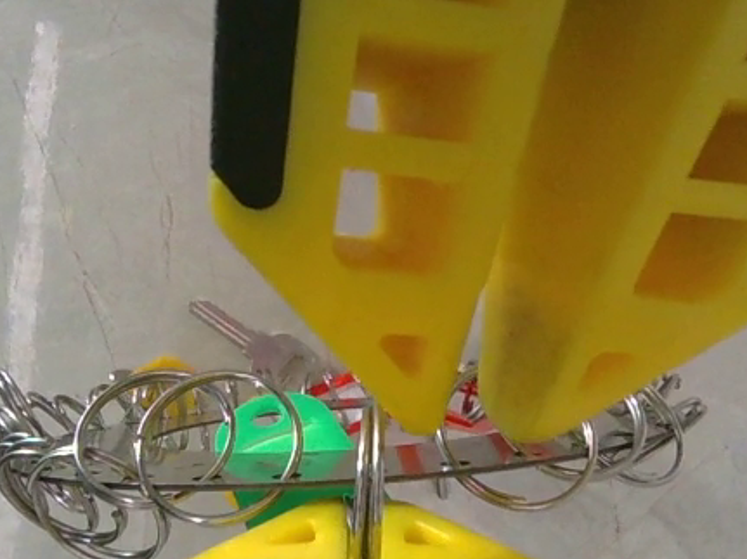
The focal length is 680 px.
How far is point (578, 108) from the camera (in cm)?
7.2
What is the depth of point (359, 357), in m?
0.07
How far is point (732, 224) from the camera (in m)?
0.07
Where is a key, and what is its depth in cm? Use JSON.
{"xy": [281, 360], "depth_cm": 26.3}
